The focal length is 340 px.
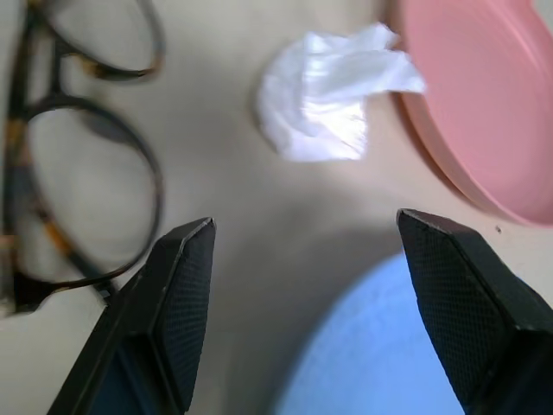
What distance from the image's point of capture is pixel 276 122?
0.460 feet

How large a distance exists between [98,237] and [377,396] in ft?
0.39

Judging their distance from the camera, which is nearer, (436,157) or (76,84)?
(76,84)

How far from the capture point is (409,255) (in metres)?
0.10

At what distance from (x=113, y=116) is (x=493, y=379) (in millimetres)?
129

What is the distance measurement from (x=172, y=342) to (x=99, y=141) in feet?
0.27

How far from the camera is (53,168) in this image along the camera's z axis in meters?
0.11

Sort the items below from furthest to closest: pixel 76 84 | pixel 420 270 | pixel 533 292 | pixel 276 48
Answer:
pixel 276 48 → pixel 76 84 → pixel 420 270 → pixel 533 292

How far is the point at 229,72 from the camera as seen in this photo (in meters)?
0.15

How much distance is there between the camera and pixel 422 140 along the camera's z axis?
0.643ft

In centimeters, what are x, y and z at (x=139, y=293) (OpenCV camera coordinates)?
(-2.5, 1.6, 6.3)

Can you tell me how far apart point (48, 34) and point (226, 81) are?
0.216ft

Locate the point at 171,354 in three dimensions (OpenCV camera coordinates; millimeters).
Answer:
(-18, 27, 63)

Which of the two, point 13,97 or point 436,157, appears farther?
point 436,157

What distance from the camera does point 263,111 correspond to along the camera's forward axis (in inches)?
5.59

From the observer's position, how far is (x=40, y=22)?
0.11m

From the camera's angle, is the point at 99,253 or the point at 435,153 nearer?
the point at 99,253

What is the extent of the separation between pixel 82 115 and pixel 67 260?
0.159 ft

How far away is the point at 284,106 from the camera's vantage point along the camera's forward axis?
0.14 m

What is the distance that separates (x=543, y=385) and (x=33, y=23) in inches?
6.43

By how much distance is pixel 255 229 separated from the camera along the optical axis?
0.14 m

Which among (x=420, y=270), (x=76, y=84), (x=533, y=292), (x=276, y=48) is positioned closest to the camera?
(x=533, y=292)

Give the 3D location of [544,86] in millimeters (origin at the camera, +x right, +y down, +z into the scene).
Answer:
(224, -100, 274)
